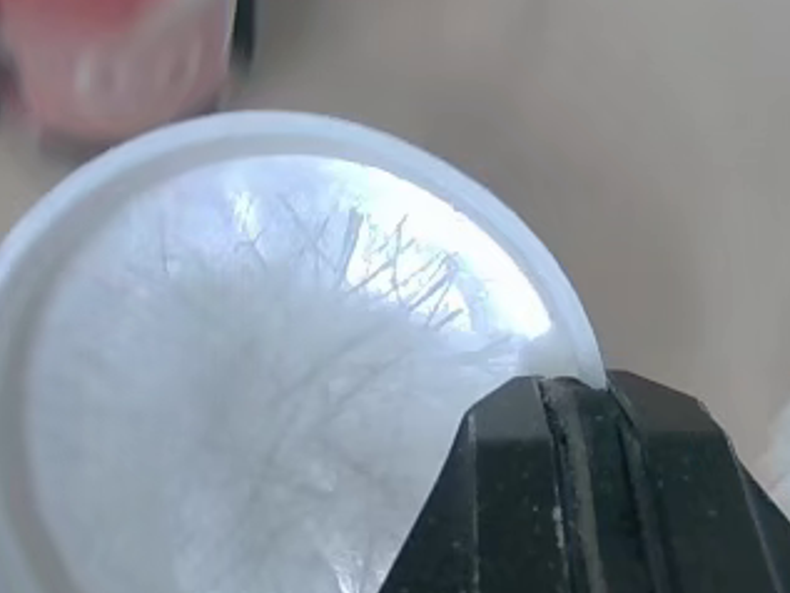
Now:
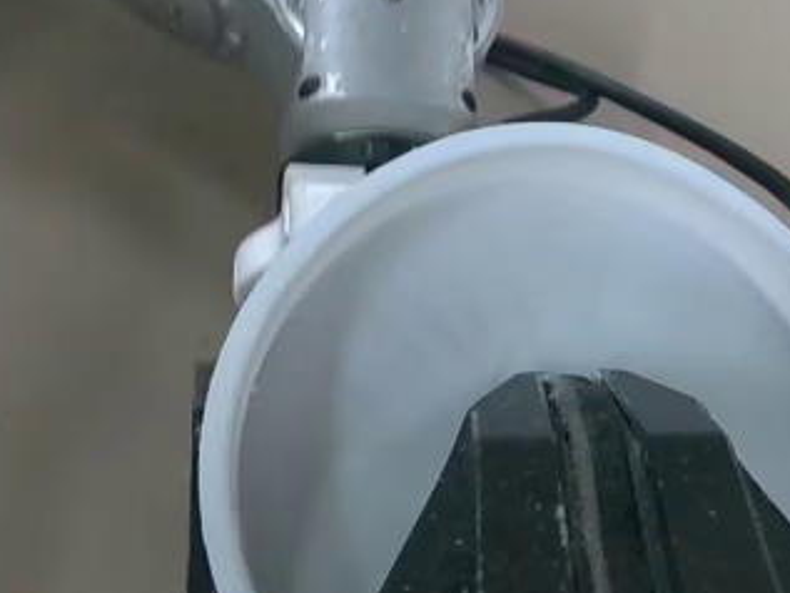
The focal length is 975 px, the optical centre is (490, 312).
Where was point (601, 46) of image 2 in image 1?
out of view
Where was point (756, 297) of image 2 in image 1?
moved
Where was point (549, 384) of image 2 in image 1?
moved
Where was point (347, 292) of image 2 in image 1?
moved
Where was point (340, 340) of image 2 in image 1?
moved
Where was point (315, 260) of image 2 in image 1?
moved
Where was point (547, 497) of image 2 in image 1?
on the gripper
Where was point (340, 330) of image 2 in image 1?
moved
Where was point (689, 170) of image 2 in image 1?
moved
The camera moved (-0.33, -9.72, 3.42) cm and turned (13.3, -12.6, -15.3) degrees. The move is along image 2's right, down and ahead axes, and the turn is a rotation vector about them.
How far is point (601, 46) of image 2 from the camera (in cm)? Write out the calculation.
Same point in image 1: out of view, so can't triangulate
Depth: about 32.4 cm
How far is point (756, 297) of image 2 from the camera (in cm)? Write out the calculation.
Same point in image 1: it moved, so can't triangulate
Depth: about 10.0 cm
